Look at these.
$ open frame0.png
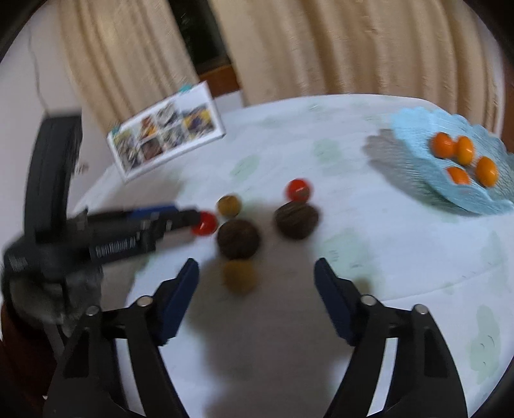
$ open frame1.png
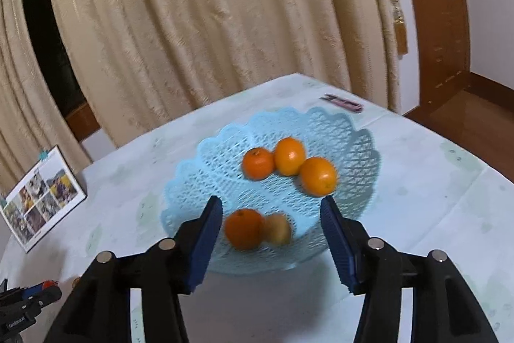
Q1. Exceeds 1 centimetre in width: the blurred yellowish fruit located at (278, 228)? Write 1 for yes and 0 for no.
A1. 1

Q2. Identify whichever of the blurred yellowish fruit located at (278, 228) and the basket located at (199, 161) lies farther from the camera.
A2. the basket

